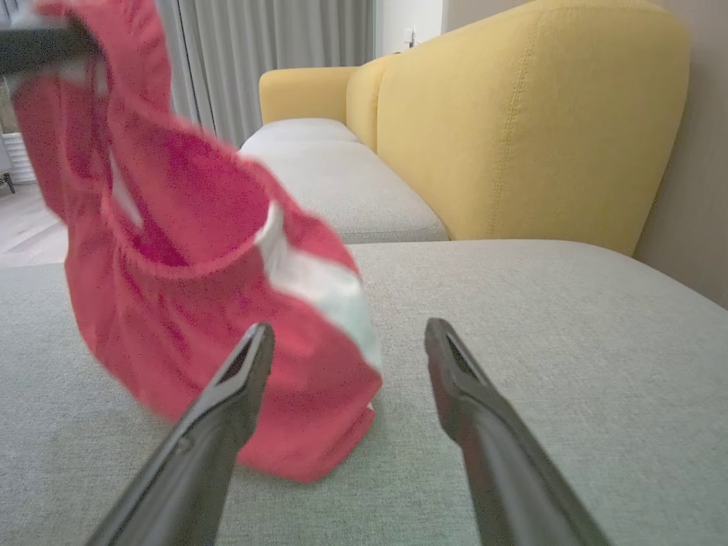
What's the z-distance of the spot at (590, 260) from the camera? 45.6 cm from the camera.
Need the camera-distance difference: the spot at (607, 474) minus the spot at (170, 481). The spot at (607, 474) is farther by 13.8 cm.
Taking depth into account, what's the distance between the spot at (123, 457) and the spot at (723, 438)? My estimate is 35.3 cm.
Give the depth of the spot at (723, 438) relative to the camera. I'd say 22.0 cm.
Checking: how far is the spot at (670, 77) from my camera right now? The camera is 56.9 cm from the spot at (670, 77).
